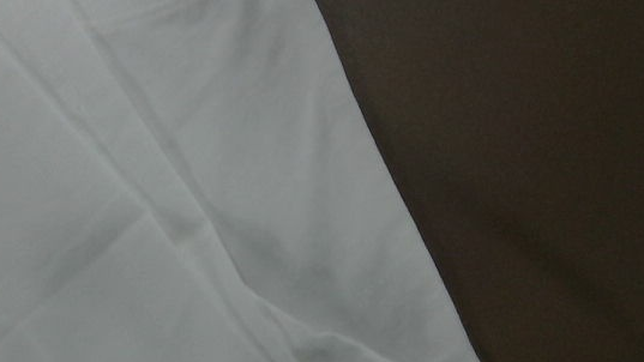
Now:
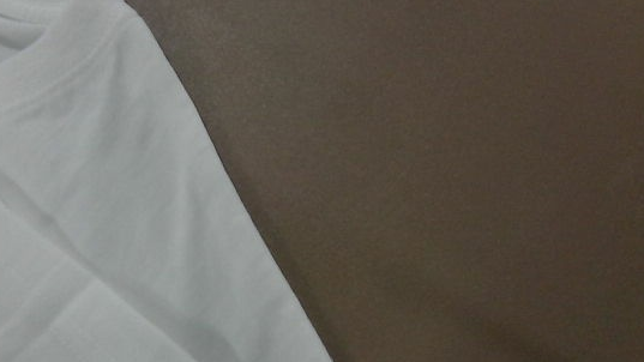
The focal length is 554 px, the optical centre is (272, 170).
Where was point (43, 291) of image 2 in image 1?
[175, 188]
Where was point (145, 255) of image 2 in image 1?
[271, 166]
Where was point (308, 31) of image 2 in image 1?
out of view
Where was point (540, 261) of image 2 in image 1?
out of view
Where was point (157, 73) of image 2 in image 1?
out of view
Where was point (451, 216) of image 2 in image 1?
[576, 162]
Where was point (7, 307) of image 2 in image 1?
[141, 198]
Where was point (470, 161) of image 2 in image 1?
[603, 110]
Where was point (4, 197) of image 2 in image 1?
[138, 97]
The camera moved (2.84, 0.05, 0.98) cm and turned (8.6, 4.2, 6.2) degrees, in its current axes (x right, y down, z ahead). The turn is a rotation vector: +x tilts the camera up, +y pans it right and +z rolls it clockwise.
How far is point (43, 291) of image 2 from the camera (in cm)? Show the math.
In image 1: (175, 188)
Lens distortion: small
Corrected for the turn = (175, 188) rotated by (-8.6, -4.2, -6.2) degrees = (138, 286)
Disparity in x = 138 - 43 = 95 px
Pixels from centre = 138 - 272 = -134 px
Depth = (focal length * move right - pixels from centre * move ahead) / disparity = (554 * 2.84 - (-134) * 0.98) / 95 = (1573.36 - (-131.32)) / 95 = 1704.68 / 95 = 17.9 cm
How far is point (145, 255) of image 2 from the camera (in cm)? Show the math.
In image 1: (271, 166)
Lens distortion: small
Corrected for the turn = (271, 166) rotated by (-8.6, -4.2, -6.2) degrees = (234, 252)
Disparity in x = 234 - 145 = 89 px
Pixels from centre = 234 - 272 = -38 px
Depth = (focal length * move right - pixels from centre * move ahead) / disparity = (554 * 2.84 - (-38) * 0.98) / 89 = (1573.36 - (-37.24)) / 89 = 1610.6 / 89 = 18.1 cm
